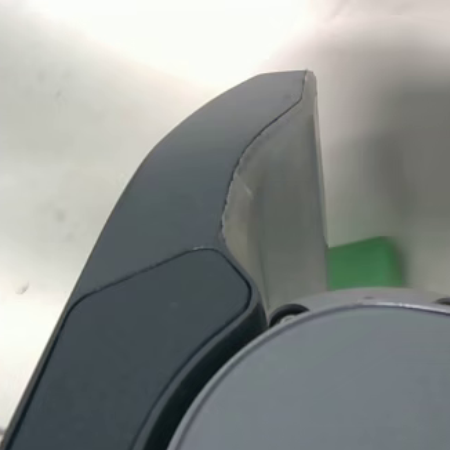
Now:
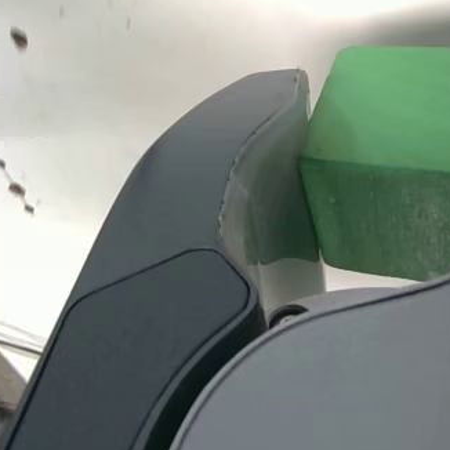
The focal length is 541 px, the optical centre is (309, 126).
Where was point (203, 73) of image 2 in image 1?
[126, 138]
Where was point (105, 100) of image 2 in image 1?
[27, 159]
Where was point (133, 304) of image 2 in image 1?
on the gripper
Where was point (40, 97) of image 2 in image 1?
out of view
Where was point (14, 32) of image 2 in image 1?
out of view
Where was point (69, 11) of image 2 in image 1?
out of view
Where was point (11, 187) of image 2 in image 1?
out of view
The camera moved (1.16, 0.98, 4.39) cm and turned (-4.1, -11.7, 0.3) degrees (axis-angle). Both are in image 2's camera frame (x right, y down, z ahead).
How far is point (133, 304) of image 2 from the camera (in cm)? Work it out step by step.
In image 1: it moves with the camera, so can't triangulate
Depth ≈ 7.1 cm
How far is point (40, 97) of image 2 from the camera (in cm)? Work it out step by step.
In image 1: out of view, so can't triangulate
Depth ≈ 27.7 cm
